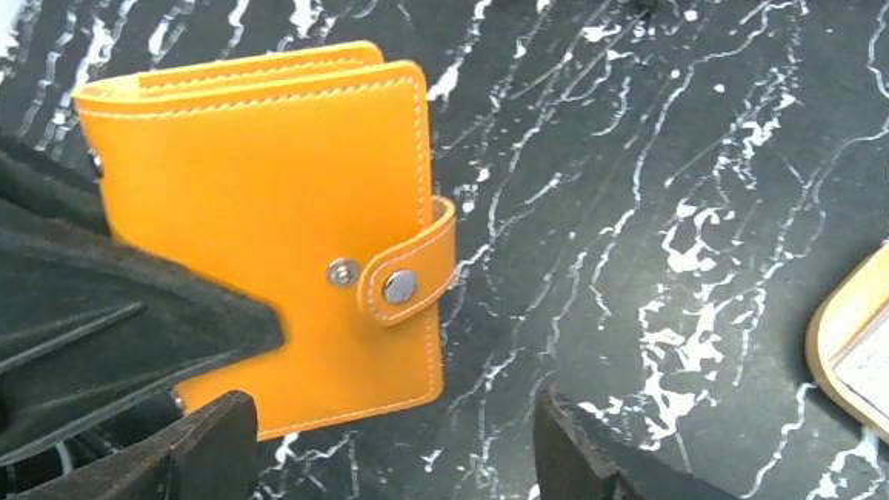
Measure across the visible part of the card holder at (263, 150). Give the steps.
Physical size ≈ 10.2 cm
Edges: (243, 58), (324, 425)
Size in the image = √((324 - 243)² + (425 - 58)²) = 376 px
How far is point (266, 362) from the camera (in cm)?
18.2
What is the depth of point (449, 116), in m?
0.438
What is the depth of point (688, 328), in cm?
38.4
